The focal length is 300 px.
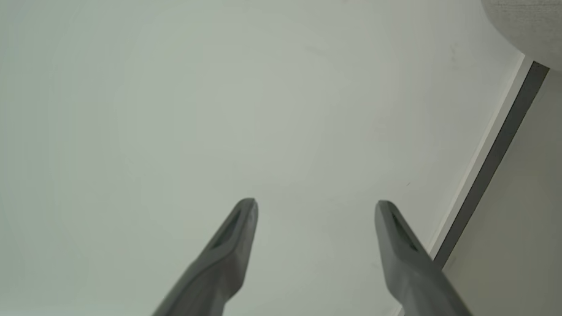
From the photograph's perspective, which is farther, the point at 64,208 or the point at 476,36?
the point at 64,208

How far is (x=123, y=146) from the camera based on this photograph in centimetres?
69.3

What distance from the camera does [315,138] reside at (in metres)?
0.652

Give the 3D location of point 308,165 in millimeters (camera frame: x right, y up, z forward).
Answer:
(62, -16, 680)

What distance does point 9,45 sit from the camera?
61.8 centimetres

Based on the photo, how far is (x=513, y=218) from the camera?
570 mm

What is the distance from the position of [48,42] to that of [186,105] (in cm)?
25.9

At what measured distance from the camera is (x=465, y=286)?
677 millimetres

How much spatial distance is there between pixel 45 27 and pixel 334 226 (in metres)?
0.701

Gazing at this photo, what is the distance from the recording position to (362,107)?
61.5cm

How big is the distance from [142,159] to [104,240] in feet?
0.898

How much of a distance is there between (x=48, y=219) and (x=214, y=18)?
636 millimetres

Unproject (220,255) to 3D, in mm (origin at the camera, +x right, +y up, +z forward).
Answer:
(-17, -27, 83)

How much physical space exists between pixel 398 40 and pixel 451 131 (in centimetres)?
22.8

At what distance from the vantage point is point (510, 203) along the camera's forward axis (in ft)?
1.931

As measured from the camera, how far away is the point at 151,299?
890mm

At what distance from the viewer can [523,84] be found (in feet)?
1.840

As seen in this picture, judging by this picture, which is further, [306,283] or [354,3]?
[306,283]

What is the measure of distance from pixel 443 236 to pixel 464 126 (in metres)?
0.298

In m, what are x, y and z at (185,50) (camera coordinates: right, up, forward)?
(-0.172, 0.197, 0.600)

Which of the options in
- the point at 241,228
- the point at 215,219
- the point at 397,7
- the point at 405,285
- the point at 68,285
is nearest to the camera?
the point at 405,285

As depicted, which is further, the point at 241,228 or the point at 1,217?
the point at 1,217

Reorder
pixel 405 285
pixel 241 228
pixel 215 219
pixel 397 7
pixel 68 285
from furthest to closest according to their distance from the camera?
1. pixel 68 285
2. pixel 215 219
3. pixel 397 7
4. pixel 241 228
5. pixel 405 285
